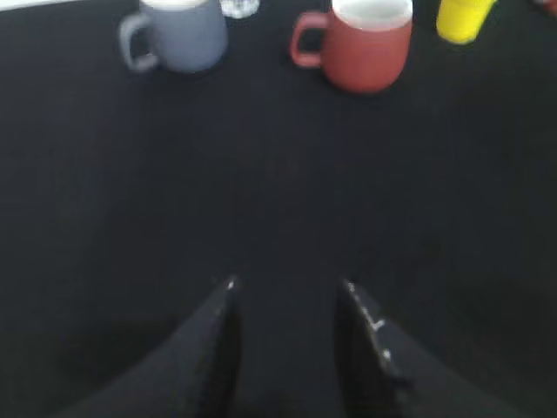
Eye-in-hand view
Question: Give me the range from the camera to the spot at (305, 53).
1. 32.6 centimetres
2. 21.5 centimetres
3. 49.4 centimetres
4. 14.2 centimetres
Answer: 3

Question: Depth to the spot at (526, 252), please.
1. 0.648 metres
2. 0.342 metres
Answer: 2

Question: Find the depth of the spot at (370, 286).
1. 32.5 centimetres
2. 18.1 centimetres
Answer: 1

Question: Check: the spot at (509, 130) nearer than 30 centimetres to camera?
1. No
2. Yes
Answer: 1

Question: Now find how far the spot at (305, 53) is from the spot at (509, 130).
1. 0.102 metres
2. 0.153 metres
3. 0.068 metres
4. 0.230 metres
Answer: 4

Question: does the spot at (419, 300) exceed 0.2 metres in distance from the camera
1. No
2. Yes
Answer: 2

